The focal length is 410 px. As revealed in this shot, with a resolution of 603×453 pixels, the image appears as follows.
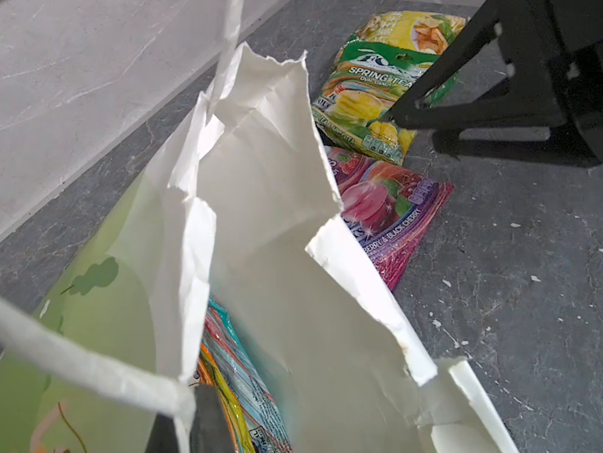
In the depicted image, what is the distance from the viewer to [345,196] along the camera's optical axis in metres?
0.399

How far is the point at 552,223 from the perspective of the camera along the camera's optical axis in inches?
16.31

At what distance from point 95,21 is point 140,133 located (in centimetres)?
14.9

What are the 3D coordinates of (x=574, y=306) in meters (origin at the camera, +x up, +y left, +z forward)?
(-0.051, -0.189, 0.367)

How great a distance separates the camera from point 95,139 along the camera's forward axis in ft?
1.694

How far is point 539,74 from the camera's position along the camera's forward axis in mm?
210

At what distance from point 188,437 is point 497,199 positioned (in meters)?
0.409

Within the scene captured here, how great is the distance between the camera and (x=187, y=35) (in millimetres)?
605

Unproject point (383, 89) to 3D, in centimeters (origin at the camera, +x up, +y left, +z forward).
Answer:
(14.1, -8.4, 47.3)

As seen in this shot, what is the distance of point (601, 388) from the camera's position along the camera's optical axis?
0.332 m

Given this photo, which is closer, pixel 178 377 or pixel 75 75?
pixel 178 377

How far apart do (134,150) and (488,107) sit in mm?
422

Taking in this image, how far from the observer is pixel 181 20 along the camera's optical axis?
584 millimetres

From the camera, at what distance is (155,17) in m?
0.540

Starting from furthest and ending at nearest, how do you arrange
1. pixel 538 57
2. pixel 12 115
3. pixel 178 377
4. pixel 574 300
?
pixel 12 115, pixel 574 300, pixel 538 57, pixel 178 377

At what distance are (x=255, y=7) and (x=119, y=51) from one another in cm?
31.6

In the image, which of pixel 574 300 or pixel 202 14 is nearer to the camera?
pixel 574 300

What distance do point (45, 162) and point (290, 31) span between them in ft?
1.455

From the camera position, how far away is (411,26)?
551 millimetres

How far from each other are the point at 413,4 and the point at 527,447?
0.592 m

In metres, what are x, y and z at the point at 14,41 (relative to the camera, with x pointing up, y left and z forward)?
(0.195, 0.320, 0.379)

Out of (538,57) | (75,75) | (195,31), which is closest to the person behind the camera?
(538,57)
